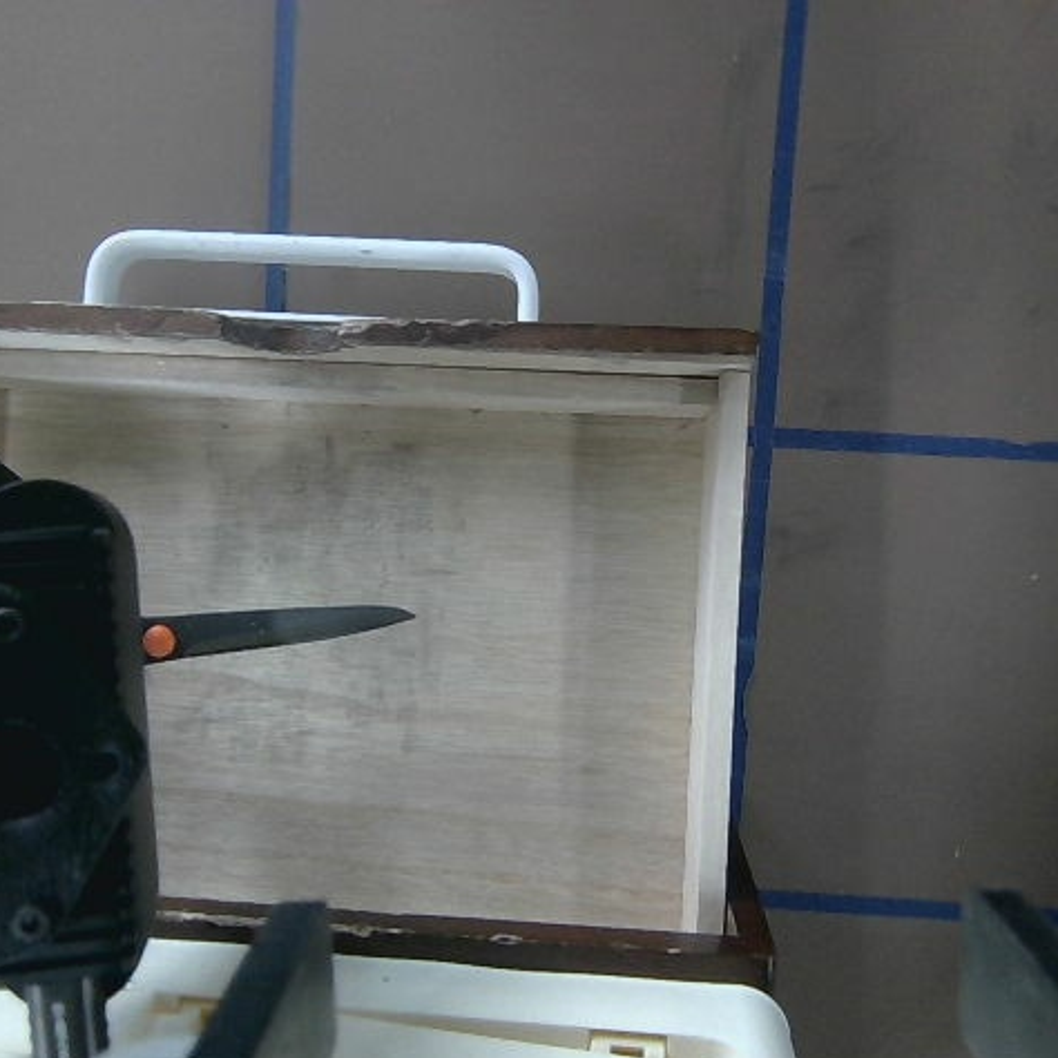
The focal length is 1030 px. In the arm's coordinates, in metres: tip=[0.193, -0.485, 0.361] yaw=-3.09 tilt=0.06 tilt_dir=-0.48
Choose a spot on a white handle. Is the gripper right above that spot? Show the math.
White handle: pixel (402, 255)
Spot straight below the gripper: (627, 644)
Error right in the image ≈ -0.080 m
Error up in the image ≈ 0.148 m
Image right, in the arm's axes = (cos(yaw), sin(yaw)) = (cos(-3.09), sin(-3.09)) = (-0.999, -0.052)
Image up, in the arm's axes = (-sin(yaw), cos(yaw)) = (0.052, -0.999)
Move = error right × image right + error up × image up = -0.080 × (-0.999, -0.052) + 0.148 × (0.052, -0.999) = (0.088, -0.144) m
Target = tip + move = (0.193, -0.485) + (0.088, -0.144) = (0.281, -0.629) m
Distance to move = √(0.088² + (-0.144)²) = 0.169 m
Lined up (within 0.02 m)? 0.169 ≥ 0.02, so no
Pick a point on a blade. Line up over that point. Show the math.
Blade: pixel (233, 630)
Spot straight below the gripper: (627, 644)
Error right in the image ≈ -0.123 m
Error up in the image ≈ 0.021 m
Image right, in the arm's axes = (cos(yaw), sin(yaw)) = (cos(-3.09), sin(-3.09)) = (-0.999, -0.052)
Image up, in the arm's axes = (-sin(yaw), cos(yaw)) = (0.052, -0.999)
Move = error right × image right + error up × image up = -0.123 × (-0.999, -0.052) + 0.021 × (0.052, -0.999) = (0.124, -0.015) m
Target = tip + move = (0.193, -0.485) + (0.124, -0.015) = (0.317, -0.500) m
Distance to move = √(0.124² + (-0.015)²) = 0.125 m
Lined up to begin with (within 0.02 m)? 0.125 ≥ 0.02, so no
